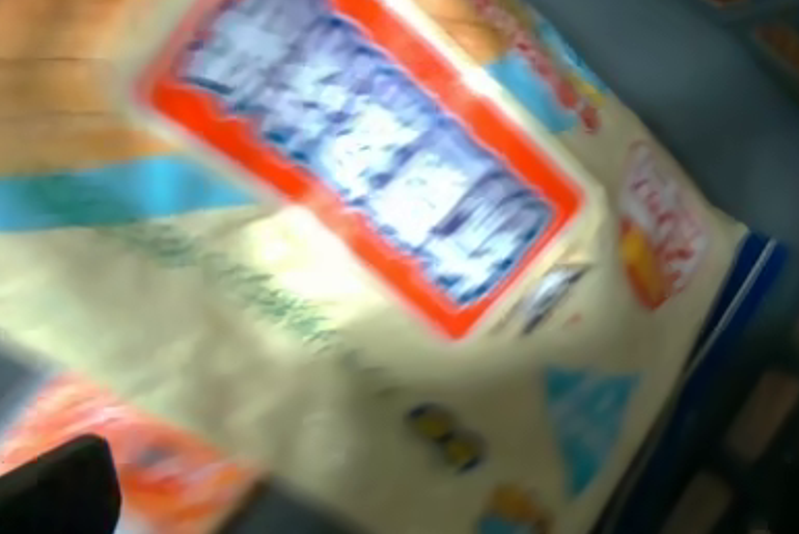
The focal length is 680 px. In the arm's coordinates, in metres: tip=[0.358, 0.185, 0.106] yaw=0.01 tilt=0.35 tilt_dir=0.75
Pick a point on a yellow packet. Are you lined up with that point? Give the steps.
Yellow packet: pixel (293, 239)
Spot straight below the gripper: (367, 330)
Offset right in the picture: about -0.016 m
Offset up in the picture: about 0.022 m
Picture right, in the arm's axes = (cos(yaw), sin(yaw)) = (cos(0.01), sin(0.01)) = (1.000, 0.010)
Picture up, in the arm's axes = (-sin(yaw), cos(yaw)) = (-0.010, 1.000)
Move = offset right * picture right + offset up * picture up = -0.016 * (1.000, 0.010) + 0.022 * (-0.010, 1.000) = (-0.016, 0.022) m
Target = tip + move = (0.358, 0.185) + (-0.016, 0.022) = (0.342, 0.207) m
Length of the move = sqrt((-0.016)^2 + 0.022^2) = 0.027 m
Lined up (within 0.02 m)? 0.027 >= 0.02, so no
